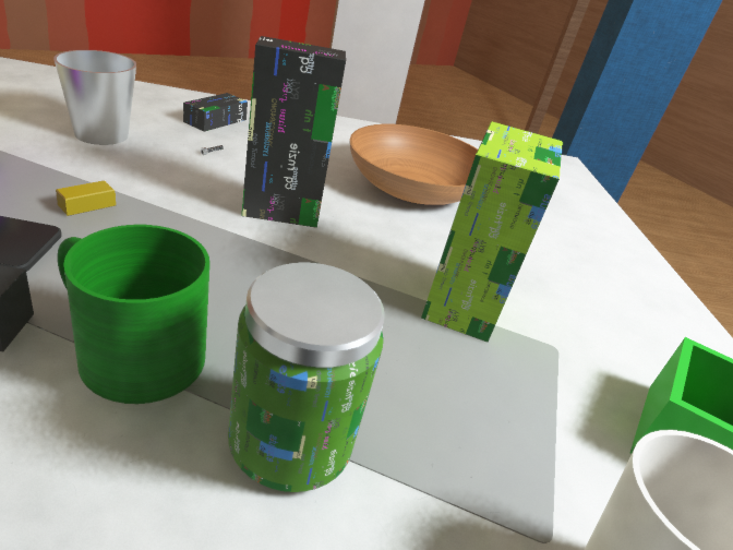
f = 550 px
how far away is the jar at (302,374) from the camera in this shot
About 27.5 cm
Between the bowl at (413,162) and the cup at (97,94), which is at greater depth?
The bowl
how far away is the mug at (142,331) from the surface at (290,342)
About 11.7 cm
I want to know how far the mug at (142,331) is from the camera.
About 32.8 cm
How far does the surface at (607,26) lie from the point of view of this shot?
About 132.5 cm
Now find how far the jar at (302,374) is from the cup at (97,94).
About 51.9 cm
